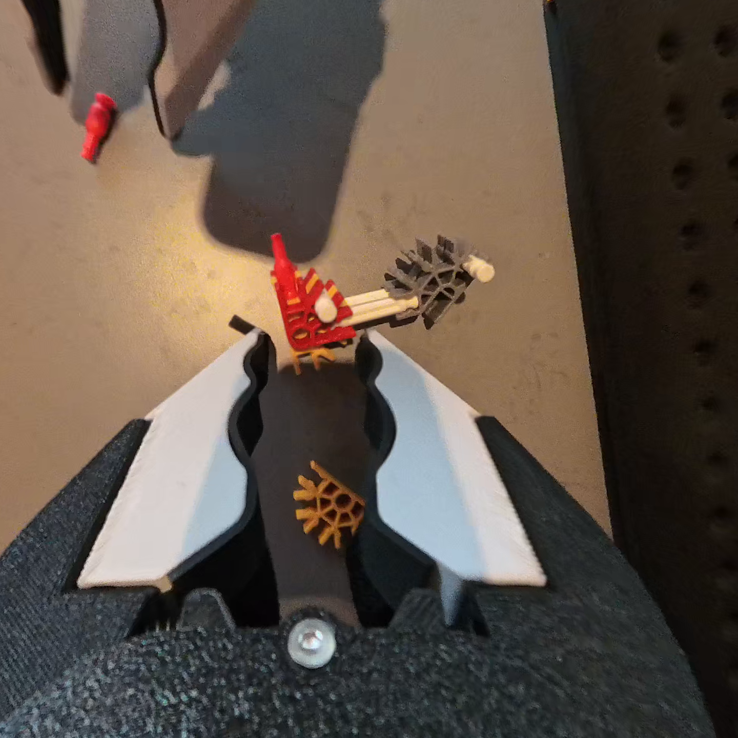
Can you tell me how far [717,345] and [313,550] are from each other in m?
0.174

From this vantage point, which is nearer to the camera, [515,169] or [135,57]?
[135,57]

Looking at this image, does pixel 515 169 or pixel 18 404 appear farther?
pixel 515 169

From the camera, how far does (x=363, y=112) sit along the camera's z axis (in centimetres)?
15.9

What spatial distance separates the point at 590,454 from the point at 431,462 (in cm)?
13.4

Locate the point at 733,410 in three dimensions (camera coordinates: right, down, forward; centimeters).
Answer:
(13.7, 1.7, 17.6)

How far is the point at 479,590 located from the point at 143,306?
14.1 centimetres

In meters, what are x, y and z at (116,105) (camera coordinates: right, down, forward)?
(-0.090, -0.093, 0.138)

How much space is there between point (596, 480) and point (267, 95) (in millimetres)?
204

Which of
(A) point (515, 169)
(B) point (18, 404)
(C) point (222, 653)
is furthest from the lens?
(A) point (515, 169)

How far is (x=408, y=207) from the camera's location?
16.5cm

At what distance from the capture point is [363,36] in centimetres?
15.7

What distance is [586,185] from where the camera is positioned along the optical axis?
0.171 m

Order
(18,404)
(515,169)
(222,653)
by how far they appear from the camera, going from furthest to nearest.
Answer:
(515,169) → (18,404) → (222,653)

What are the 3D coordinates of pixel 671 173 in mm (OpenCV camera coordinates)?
(106, -69, 165)

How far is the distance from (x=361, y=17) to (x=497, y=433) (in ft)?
0.525

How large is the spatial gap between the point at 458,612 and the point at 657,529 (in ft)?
0.504

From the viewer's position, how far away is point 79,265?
0.454ft

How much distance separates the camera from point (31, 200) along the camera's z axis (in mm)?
134

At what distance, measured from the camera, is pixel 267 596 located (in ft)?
0.529

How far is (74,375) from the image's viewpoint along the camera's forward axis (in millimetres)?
140

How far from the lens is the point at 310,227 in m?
0.157

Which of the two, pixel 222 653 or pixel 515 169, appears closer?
pixel 222 653
